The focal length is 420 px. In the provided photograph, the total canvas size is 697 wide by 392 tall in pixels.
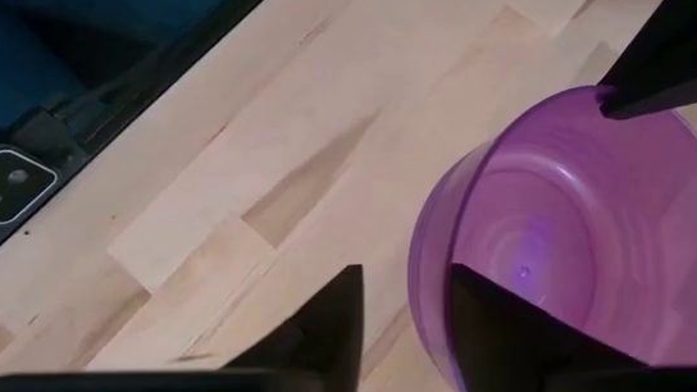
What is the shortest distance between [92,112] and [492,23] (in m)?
0.29

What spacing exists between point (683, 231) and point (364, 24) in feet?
0.80

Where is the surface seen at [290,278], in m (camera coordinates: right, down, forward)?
(-0.036, 0.052, 0.261)

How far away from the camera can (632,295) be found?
0.15 meters

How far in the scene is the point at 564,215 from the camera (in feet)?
0.51

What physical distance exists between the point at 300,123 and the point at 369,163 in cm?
5.6

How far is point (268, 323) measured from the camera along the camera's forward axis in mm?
254

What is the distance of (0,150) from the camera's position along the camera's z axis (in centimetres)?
23.2

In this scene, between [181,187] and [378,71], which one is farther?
[378,71]

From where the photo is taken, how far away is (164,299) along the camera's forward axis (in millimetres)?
259

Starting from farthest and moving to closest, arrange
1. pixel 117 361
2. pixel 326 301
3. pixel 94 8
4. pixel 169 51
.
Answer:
1. pixel 94 8
2. pixel 169 51
3. pixel 117 361
4. pixel 326 301

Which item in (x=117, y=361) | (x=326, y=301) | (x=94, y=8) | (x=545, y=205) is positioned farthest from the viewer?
(x=94, y=8)

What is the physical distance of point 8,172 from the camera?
24.2cm

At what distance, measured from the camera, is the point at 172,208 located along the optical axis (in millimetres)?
275

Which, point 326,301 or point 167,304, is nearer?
point 326,301

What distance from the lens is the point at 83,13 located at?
64.1 cm

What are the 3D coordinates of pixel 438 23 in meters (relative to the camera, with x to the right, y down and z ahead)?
(0.068, -0.129, 0.312)

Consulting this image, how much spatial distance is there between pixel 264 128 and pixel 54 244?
0.15 m

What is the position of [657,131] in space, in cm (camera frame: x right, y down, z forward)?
(11.0, -2.3, 14.2)

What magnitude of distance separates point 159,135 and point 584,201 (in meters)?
0.26

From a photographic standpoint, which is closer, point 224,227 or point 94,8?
point 224,227

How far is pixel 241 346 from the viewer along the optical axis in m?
0.25

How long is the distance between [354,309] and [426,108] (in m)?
0.23
